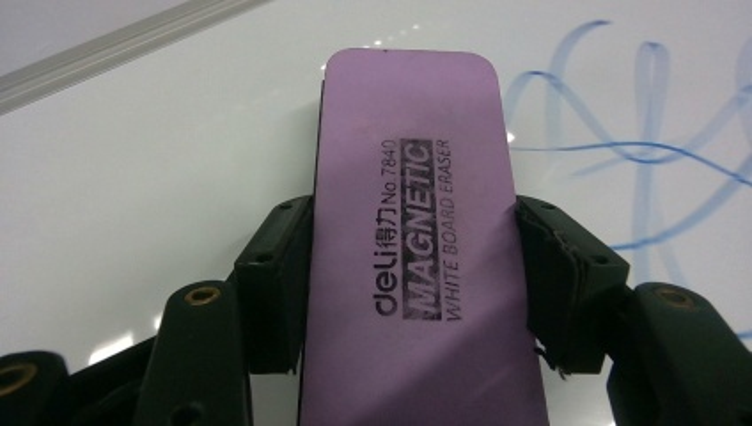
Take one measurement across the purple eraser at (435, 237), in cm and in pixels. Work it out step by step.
Real size: about 4.5 cm
Edge pixels: (314, 237), (517, 237)
Size in the image = 517 - 314 = 203 px
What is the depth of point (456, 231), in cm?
8.5
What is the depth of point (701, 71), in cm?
14.8
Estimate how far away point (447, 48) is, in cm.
15.5
